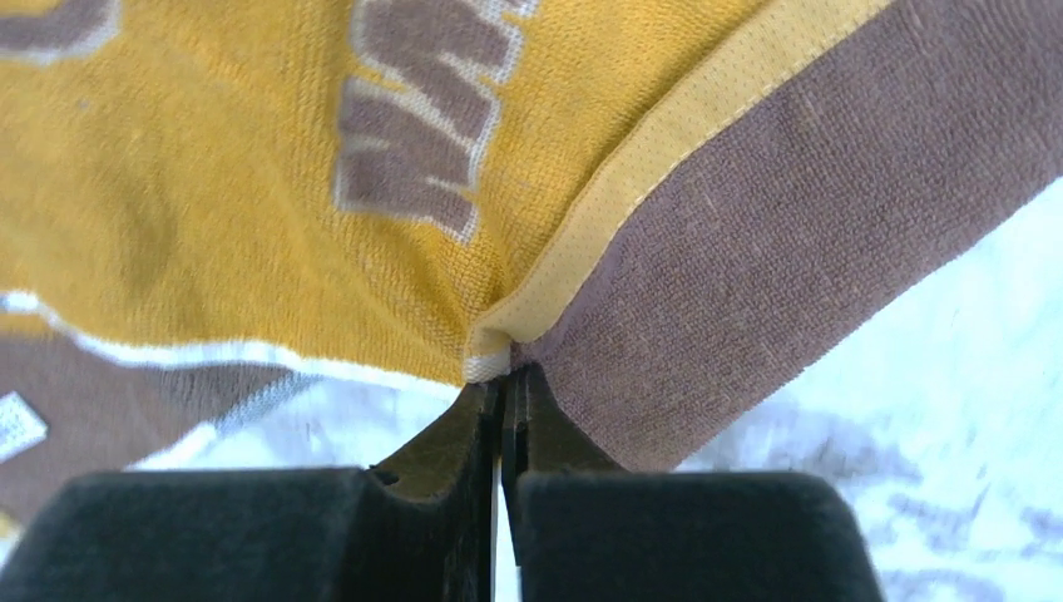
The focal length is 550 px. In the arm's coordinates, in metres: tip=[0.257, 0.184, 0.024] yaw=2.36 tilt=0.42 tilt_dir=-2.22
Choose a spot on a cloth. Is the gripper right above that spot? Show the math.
Cloth: pixel (440, 191)
Where the gripper would land: (511, 366)
Gap right in the picture ~ -0.017 m
Gap up in the picture ~ 0.048 m
Picture right, in the arm's axes = (cos(yaw), sin(yaw)) = (cos(2.36), sin(2.36)) = (-0.710, 0.704)
Picture up, in the arm's axes = (-sin(yaw), cos(yaw)) = (-0.704, -0.710)
Move = gap right * picture right + gap up * picture up = -0.017 * (-0.710, 0.704) + 0.048 * (-0.704, -0.710) = (-0.022, -0.046) m
Target = tip + move = (0.257, 0.184) + (-0.022, -0.046) = (0.235, 0.138) m
Distance to move = sqrt((-0.022)**2 + (-0.046)**2) = 0.051 m
Lined up (within 0.02 m)? 0.051 >= 0.02, so no
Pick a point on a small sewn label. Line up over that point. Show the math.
Small sewn label: pixel (28, 425)
Where the gripper would land: (511, 366)
Gap right in the picture ~ -0.166 m
Gap up in the picture ~ -0.035 m
Picture right, in the arm's axes = (cos(yaw), sin(yaw)) = (cos(2.36), sin(2.36)) = (-0.710, 0.704)
Picture up, in the arm's axes = (-sin(yaw), cos(yaw)) = (-0.704, -0.710)
Move = gap right * picture right + gap up * picture up = -0.166 * (-0.710, 0.704) + (-0.035) * (-0.704, -0.710) = (0.143, -0.092) m
Target = tip + move = (0.257, 0.184) + (0.143, -0.092) = (0.400, 0.092) m
Distance to move = sqrt(0.143**2 + (-0.092)**2) = 0.170 m
Lined up before the move (within 0.02 m)? 0.170 >= 0.02, so no
